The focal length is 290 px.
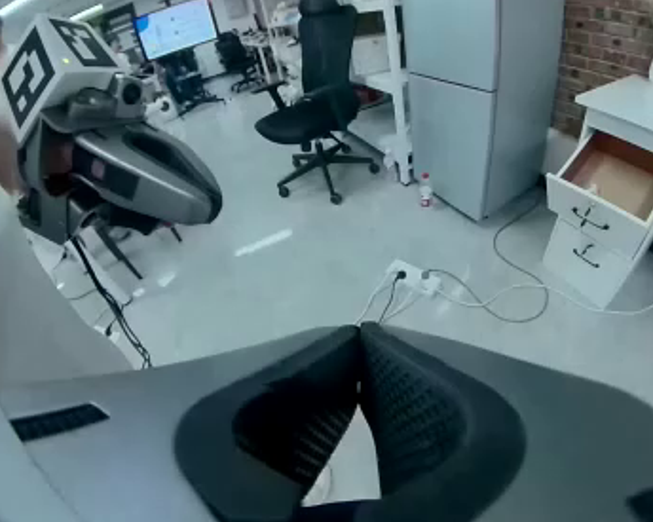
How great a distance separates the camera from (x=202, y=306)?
1.515m

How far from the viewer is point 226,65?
14.130ft

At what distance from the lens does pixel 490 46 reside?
768 millimetres

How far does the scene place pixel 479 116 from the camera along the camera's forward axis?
102.2cm

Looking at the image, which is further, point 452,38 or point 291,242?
point 291,242

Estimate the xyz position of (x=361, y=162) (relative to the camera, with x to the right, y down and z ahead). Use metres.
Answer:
(0.250, -0.700, 1.967)

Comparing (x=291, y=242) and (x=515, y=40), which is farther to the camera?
(x=291, y=242)

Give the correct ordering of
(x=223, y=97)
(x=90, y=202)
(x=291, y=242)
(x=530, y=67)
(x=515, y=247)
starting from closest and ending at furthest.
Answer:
1. (x=90, y=202)
2. (x=530, y=67)
3. (x=515, y=247)
4. (x=291, y=242)
5. (x=223, y=97)

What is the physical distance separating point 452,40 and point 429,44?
0.483 feet

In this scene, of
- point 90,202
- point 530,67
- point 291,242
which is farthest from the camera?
point 291,242

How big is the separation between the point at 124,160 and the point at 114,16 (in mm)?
6274

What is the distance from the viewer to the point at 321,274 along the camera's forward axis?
149.2cm

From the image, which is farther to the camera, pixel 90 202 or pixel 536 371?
pixel 90 202

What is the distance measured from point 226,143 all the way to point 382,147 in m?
1.998

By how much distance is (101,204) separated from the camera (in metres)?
0.201

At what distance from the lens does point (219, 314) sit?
146.8 centimetres

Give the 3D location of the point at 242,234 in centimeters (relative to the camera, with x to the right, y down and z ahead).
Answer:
(-54.2, -15.6, 183.6)

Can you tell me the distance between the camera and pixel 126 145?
179 mm

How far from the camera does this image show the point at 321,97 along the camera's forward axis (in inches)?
63.99

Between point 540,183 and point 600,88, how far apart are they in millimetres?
952

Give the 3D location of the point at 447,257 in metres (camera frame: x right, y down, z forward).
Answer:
(0.587, 0.000, 1.363)

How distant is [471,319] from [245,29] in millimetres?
6239

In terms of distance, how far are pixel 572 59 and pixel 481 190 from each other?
862 mm
